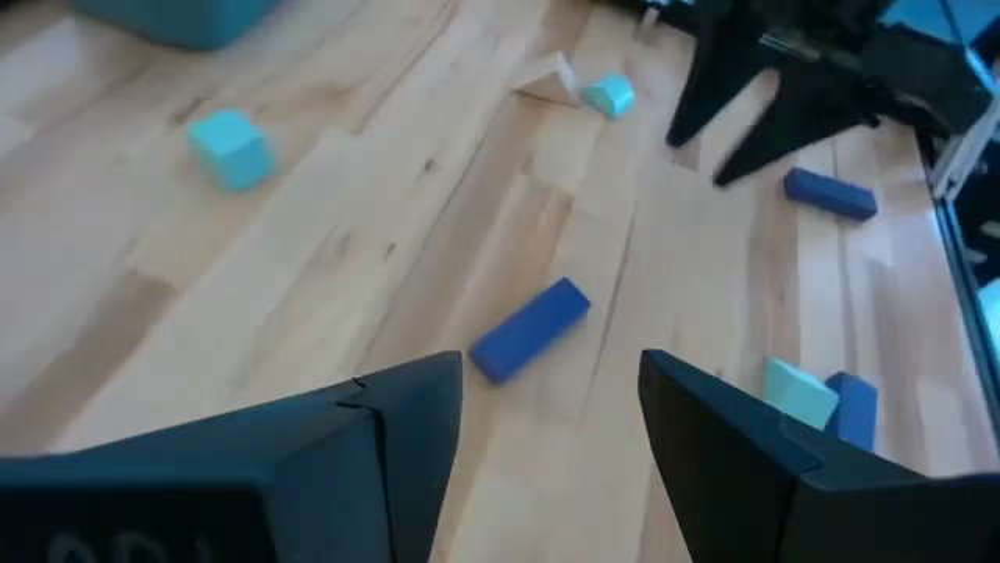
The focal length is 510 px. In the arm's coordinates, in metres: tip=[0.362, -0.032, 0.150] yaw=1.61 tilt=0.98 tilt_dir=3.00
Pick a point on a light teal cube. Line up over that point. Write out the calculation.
Light teal cube: pixel (227, 138)
Going straight down, the gripper lands at: (441, 515)
Error right in the picture: about -0.141 m
Error up in the picture: about 0.187 m
Picture right, in the arm's axes = (cos(yaw), sin(yaw)) = (cos(1.61), sin(1.61)) = (-0.039, 0.999)
Picture up, in the arm's axes = (-sin(yaw), cos(yaw)) = (-0.999, -0.039)
Move = error right * picture right + error up * picture up = -0.141 * (-0.039, 0.999) + 0.187 * (-0.999, -0.039) = (-0.181, -0.148) m
New position = tip + move = (0.362, -0.032) + (-0.181, -0.148) = (0.181, -0.180) m
Length of the move = sqrt((-0.181)^2 + (-0.148)^2) = 0.234 m
Lined up before the move (within 0.02 m)? 0.234 >= 0.02, so no
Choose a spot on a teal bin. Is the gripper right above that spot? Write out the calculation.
Teal bin: pixel (189, 24)
Going straight down, the gripper lands at: (441, 515)
Error right in the picture: about -0.194 m
Error up in the picture: about 0.288 m
Picture right, in the arm's axes = (cos(yaw), sin(yaw)) = (cos(1.61), sin(1.61)) = (-0.039, 0.999)
Picture up, in the arm's axes = (-sin(yaw), cos(yaw)) = (-0.999, -0.039)
Move = error right * picture right + error up * picture up = -0.194 * (-0.039, 0.999) + 0.288 * (-0.999, -0.039) = (-0.280, -0.205) m
New position = tip + move = (0.362, -0.032) + (-0.280, -0.205) = (0.082, -0.237) m
Length of the move = sqrt((-0.280)^2 + (-0.205)^2) = 0.347 m
Lined up (within 0.02 m)? 0.347 >= 0.02, so no
